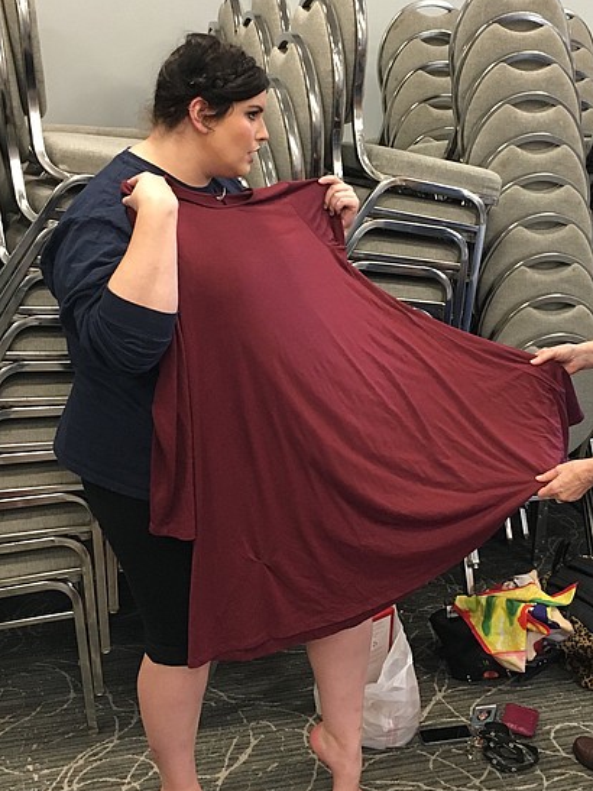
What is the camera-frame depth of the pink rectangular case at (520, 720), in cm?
248.2
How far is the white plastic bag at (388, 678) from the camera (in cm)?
238.9
